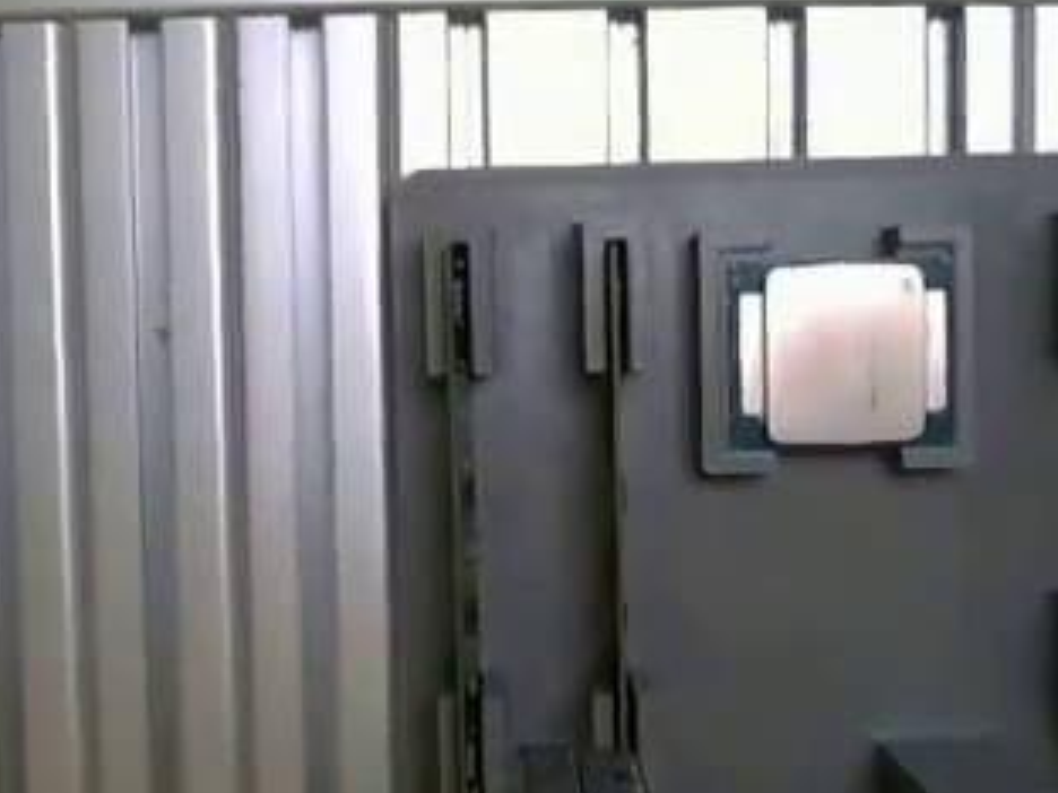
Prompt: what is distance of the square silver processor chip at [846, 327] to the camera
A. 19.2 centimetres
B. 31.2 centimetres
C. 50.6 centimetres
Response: B

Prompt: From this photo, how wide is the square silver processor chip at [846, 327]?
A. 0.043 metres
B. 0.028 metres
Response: A

